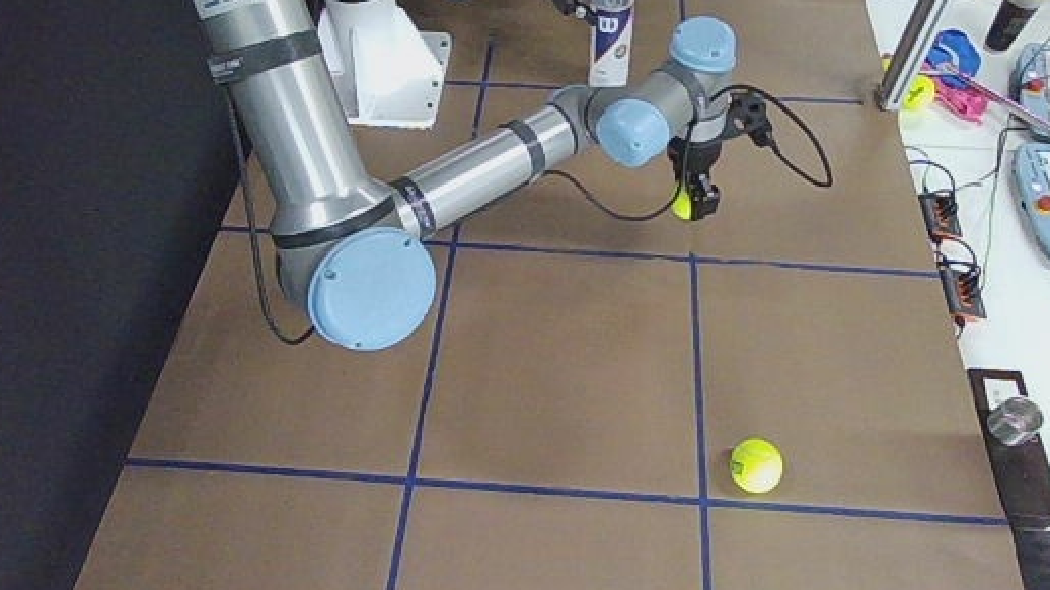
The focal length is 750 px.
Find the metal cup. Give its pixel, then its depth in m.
(1010, 422), 1.080 m
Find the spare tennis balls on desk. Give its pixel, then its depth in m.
(923, 92), 1.550 m
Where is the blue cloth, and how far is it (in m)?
(953, 55), 1.676 m
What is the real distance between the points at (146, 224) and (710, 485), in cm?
96.1
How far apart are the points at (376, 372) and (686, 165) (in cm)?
54.4
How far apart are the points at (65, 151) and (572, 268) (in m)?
0.73
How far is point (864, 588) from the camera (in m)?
0.94
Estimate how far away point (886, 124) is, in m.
1.41
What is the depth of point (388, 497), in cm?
101.0
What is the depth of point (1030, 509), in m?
1.04
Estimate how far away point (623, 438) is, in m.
1.06
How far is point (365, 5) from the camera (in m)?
1.28
